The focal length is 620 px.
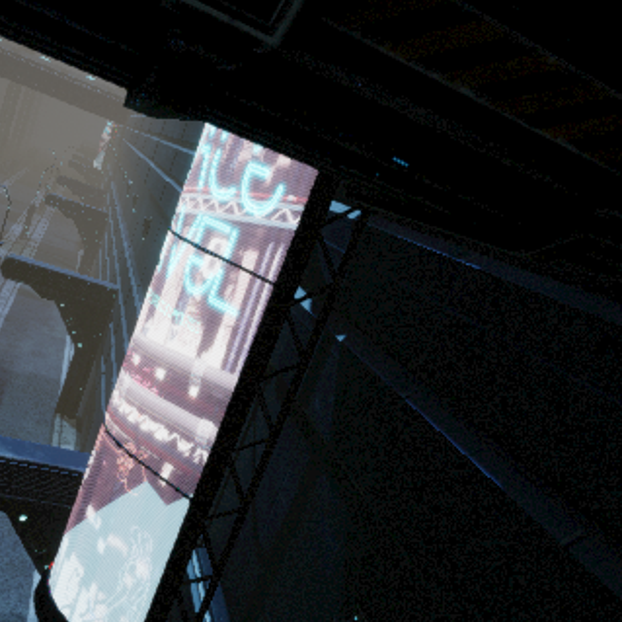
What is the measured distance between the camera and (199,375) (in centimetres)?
839

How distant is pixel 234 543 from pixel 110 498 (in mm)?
4775

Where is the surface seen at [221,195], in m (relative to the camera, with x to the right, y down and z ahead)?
(-1.57, -1.92, 10.50)

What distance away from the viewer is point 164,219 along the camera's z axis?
1716 cm

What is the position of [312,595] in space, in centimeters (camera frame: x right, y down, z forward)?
(-1, 214, 463)

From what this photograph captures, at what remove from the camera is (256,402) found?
6.85 m

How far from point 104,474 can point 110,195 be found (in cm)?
3554

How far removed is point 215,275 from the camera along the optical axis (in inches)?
303

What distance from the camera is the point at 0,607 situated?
1246 centimetres

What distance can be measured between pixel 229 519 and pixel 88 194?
45.5m

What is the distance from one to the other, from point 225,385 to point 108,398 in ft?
28.7

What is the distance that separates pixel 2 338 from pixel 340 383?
979 inches

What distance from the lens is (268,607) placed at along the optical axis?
5208 mm

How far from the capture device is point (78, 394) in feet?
69.5

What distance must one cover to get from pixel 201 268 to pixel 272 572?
684cm

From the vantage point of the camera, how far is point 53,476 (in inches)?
363

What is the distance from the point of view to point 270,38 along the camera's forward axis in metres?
1.33

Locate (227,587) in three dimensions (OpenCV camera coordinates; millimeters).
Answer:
(-865, 2754, 6084)
